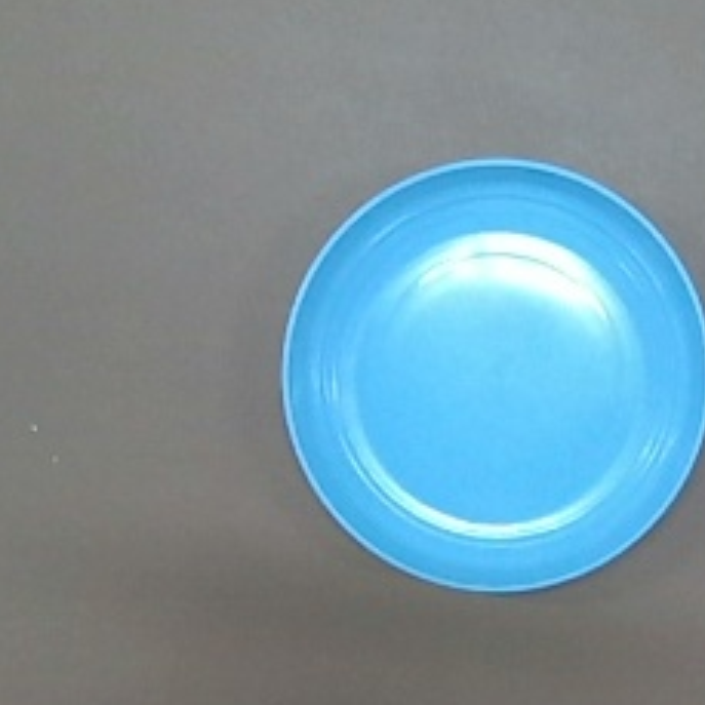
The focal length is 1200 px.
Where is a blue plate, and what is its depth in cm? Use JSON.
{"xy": [494, 380], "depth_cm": 56.4}
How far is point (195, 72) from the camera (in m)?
0.555
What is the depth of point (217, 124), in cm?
55.9
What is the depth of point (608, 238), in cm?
54.5
